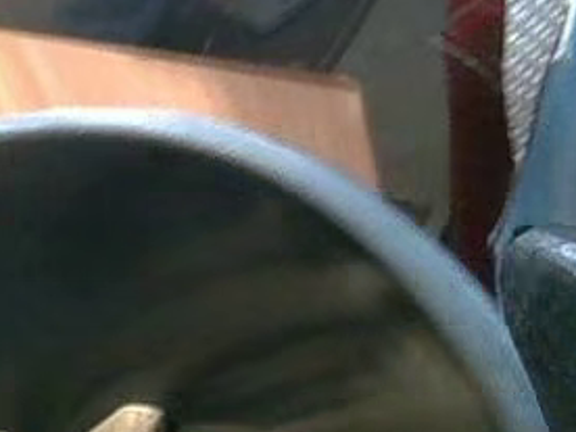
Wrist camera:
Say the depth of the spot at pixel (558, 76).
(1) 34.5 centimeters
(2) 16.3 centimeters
(1)
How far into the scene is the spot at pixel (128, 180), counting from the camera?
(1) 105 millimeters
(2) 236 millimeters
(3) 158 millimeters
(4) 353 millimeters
(2)
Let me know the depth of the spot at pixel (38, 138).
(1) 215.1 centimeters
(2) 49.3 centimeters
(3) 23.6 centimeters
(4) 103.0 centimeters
(3)
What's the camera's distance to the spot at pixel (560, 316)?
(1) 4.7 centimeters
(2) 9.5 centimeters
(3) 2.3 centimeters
(2)
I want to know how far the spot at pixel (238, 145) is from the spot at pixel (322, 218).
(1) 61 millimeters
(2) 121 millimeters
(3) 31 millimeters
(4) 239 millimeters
(3)
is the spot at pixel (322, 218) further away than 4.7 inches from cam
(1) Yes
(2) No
(1)
